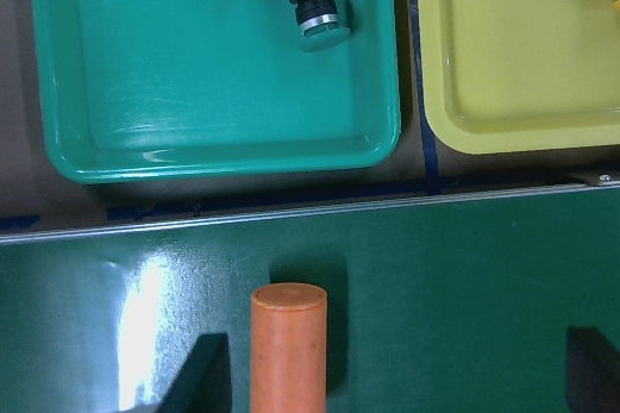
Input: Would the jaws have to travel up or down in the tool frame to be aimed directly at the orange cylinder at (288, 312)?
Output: Down
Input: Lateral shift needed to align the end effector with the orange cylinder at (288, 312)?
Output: Left: 5.1 centimetres
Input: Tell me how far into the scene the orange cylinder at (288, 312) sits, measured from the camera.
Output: Approx. 32.1 centimetres
